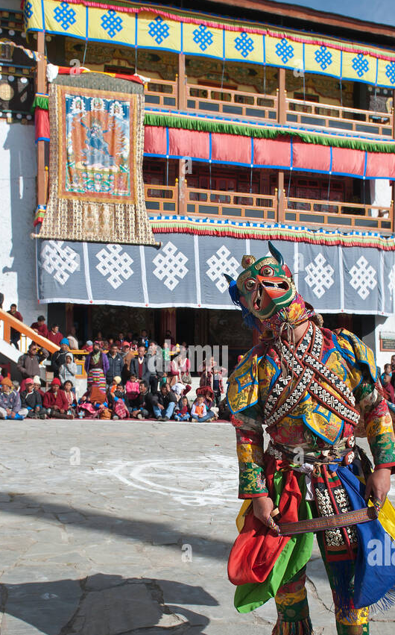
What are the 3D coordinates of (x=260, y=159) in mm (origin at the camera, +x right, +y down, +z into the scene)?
(1758, -4367, 18183)

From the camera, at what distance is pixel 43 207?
16014 millimetres

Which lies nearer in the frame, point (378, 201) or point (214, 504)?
point (214, 504)

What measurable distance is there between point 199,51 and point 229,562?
17489 mm

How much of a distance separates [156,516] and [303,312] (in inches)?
114

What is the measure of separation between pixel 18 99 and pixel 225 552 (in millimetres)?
15809

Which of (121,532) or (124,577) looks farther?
(121,532)

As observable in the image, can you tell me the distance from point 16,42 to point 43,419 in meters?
10.5

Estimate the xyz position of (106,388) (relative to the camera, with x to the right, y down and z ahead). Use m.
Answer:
(-2.00, 1.57, 13.62)

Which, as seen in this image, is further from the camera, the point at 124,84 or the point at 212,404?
the point at 124,84

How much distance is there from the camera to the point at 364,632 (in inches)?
86.0

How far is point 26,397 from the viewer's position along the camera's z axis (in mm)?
12576

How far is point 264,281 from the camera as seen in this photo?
2385 millimetres

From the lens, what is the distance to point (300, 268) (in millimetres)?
18105

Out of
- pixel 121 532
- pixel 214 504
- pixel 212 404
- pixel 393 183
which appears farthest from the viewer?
pixel 393 183

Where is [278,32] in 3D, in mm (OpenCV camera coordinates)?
(2252, -7877, 18599)

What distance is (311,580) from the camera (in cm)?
352

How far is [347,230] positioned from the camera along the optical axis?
62.3 feet

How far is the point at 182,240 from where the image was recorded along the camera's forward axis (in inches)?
672

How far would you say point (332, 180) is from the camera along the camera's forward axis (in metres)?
20.9

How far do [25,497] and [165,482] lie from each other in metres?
1.46

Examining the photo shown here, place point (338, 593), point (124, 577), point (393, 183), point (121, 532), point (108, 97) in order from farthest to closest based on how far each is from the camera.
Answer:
point (393, 183) > point (108, 97) > point (121, 532) > point (124, 577) > point (338, 593)

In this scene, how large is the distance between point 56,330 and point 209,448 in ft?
25.6
